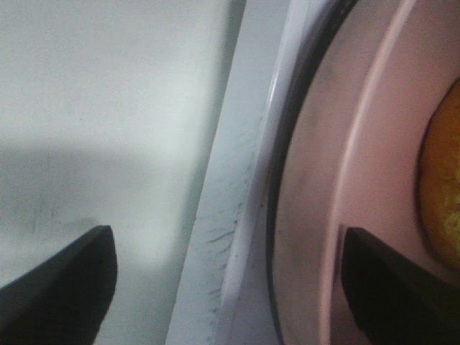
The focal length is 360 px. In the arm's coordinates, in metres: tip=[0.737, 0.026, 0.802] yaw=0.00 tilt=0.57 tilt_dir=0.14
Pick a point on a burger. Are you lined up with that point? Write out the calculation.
Burger: pixel (442, 195)
Spot straight below the gripper: (230, 251)
Offset right in the picture ≈ 0.086 m
Offset up in the picture ≈ 0.010 m
Picture right, in the arm's axes = (cos(yaw), sin(yaw)) = (cos(0.00), sin(0.00)) = (1.000, 0.000)
Picture up, in the arm's axes = (-sin(yaw), cos(yaw)) = (0.000, 1.000)
Move = offset right · picture right + offset up · picture up = 0.086 · (1.000, 0.000) + 0.010 · (0.000, 1.000) = (0.086, 0.010) m
Target = tip + move = (0.737, 0.026) + (0.086, 0.010) = (0.823, 0.036) m
Distance to move = √(0.086² + 0.010²) = 0.087 m
Lined up (within 0.02 m)? 0.087 ≥ 0.02, so no
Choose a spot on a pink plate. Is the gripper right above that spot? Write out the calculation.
Pink plate: pixel (323, 180)
Spot straight below the gripper: (230, 251)
Offset right in the picture ≈ 0.004 m
Offset up in the picture ≈ 0.035 m
Picture right, in the arm's axes = (cos(yaw), sin(yaw)) = (cos(0.00), sin(0.00)) = (1.000, 0.000)
Picture up, in the arm's axes = (-sin(yaw), cos(yaw)) = (0.000, 1.000)
Move = offset right · picture right + offset up · picture up = 0.004 · (1.000, 0.000) + 0.035 · (0.000, 1.000) = (0.004, 0.035) m
Target = tip + move = (0.737, 0.026) + (0.004, 0.035) = (0.741, 0.061) m
Distance to move = √(0.004² + 0.035²) = 0.035 m
Lined up (within 0.02 m)? 0.035 ≥ 0.02, so no
